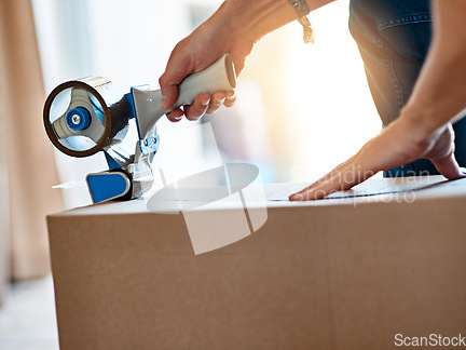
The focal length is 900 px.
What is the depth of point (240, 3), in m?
1.155
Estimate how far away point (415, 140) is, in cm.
89.5
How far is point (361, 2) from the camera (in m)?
1.128
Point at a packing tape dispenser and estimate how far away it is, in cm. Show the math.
Location: (114, 123)
Endpoints: (58, 149), (235, 76)
Size in pixels = √((235 − 58)² + (149 − 76)²) = 191 px
Actual size ≈ 23.0 cm
Distance = focal length × actual size / size in pixels = 900 × 23.0 / 191 = 108.4 cm
